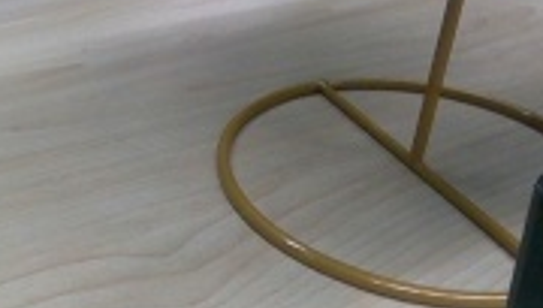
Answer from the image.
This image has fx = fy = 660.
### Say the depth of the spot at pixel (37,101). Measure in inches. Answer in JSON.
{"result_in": 12.3}

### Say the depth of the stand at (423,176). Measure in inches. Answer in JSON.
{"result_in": 11.0}

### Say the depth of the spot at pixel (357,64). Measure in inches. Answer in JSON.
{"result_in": 14.8}

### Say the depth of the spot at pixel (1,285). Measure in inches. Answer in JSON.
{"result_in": 7.9}

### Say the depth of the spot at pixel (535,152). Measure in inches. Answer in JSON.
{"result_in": 12.1}

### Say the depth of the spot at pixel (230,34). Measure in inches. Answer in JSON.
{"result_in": 15.8}

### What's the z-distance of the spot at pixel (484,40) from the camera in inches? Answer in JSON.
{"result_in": 16.5}

